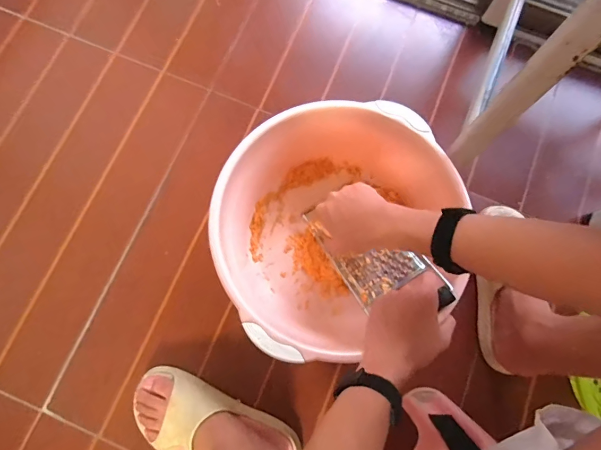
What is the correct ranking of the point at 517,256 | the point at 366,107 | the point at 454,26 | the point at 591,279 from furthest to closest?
1. the point at 454,26
2. the point at 366,107
3. the point at 517,256
4. the point at 591,279

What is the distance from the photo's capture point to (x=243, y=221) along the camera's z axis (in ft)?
2.126

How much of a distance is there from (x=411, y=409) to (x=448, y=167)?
0.351m

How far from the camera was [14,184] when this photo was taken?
2.717 ft

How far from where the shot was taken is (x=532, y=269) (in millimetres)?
328

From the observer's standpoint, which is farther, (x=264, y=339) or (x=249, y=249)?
(x=249, y=249)

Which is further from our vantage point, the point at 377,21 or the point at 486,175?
the point at 377,21

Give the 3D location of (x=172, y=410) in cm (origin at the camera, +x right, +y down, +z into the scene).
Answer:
(-18.0, 26.1, 55.3)

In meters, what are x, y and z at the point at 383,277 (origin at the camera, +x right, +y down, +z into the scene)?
(0.116, 0.074, 0.553)

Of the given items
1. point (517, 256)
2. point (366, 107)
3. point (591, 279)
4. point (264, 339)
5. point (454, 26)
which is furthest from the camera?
point (454, 26)

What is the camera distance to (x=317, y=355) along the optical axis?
1.598 ft

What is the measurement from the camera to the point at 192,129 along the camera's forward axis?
2.329 feet

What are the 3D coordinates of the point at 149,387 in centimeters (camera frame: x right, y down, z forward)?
(-22.2, 23.9, 57.6)

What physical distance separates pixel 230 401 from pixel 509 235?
0.459 m

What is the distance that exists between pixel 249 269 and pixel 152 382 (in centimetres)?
21.8

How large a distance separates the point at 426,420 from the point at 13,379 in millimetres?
636

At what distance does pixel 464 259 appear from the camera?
385mm

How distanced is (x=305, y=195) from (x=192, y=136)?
9.12 inches

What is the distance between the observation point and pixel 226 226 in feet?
1.829

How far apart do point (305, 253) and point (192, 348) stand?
24.0cm

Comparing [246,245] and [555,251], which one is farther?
[246,245]

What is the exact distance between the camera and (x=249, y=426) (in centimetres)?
55.6

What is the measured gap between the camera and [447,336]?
49.4cm
